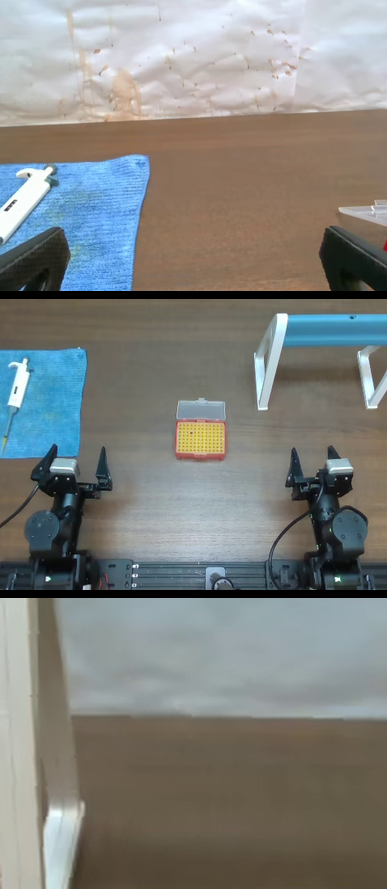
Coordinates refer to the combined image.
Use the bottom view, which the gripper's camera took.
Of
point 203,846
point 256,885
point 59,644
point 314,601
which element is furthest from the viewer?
point 314,601

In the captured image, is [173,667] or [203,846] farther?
[173,667]

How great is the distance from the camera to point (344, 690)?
23.77 inches

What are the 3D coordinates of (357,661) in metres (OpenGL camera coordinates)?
(0.147, 0.073, -0.593)

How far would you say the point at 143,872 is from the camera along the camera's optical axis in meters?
0.393

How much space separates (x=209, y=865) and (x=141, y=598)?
0.273 meters

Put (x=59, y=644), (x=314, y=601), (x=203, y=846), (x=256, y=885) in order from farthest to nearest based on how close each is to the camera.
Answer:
(x=314, y=601)
(x=203, y=846)
(x=256, y=885)
(x=59, y=644)

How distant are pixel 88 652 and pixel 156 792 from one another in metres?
0.177

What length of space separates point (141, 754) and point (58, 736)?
14.8 cm

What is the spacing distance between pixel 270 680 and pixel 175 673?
0.291 ft

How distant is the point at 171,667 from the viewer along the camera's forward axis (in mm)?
594

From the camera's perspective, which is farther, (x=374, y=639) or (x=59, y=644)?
(x=374, y=639)

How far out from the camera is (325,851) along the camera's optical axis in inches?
16.63

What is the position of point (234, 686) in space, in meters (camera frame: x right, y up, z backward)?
(0.036, 0.053, -0.602)

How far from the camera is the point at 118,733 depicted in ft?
1.877

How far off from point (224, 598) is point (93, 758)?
18.4cm

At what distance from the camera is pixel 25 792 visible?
282mm

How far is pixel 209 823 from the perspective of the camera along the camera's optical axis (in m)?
0.448

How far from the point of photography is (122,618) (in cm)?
57.8

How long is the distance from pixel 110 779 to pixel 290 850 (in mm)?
159

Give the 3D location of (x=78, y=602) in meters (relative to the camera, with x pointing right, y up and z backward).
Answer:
(-0.106, 0.127, -0.572)

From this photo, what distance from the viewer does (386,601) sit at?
0.573m

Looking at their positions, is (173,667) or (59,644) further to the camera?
(173,667)
